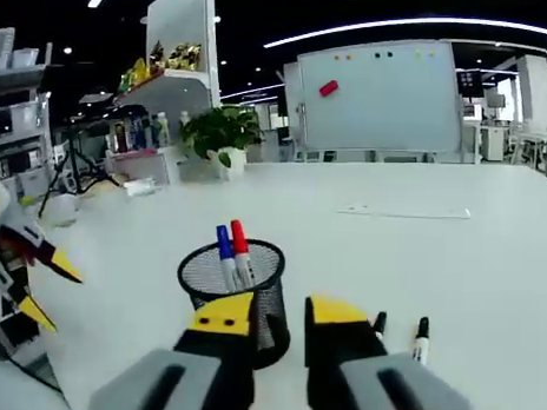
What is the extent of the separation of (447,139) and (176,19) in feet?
5.71

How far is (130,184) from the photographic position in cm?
87.2

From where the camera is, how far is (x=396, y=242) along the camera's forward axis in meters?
0.36

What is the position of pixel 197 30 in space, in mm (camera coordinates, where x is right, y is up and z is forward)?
(-449, 972, 1099)

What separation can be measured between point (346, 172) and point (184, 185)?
2.109ft

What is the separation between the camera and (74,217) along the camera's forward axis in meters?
0.67

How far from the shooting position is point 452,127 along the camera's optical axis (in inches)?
37.66

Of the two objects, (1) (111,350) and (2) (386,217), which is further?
(2) (386,217)

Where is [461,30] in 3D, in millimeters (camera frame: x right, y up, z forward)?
(3432, 3083, 2657)

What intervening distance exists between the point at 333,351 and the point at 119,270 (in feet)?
1.36

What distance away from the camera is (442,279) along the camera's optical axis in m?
0.25

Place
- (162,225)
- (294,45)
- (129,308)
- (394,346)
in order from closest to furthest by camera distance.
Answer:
(394,346), (129,308), (162,225), (294,45)

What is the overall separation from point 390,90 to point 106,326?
1.38m

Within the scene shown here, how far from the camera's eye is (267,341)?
0.18 m

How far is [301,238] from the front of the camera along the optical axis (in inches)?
16.93

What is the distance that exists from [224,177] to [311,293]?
0.81 m

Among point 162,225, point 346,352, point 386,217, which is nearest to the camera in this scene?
point 346,352

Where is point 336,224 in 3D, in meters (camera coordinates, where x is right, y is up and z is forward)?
(0.121, -0.039, 0.468)

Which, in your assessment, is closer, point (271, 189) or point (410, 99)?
point (271, 189)

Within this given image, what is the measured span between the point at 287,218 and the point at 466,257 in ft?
1.18

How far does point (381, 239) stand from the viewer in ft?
1.25

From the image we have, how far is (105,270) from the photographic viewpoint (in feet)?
1.18

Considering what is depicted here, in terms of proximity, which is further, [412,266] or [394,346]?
[412,266]
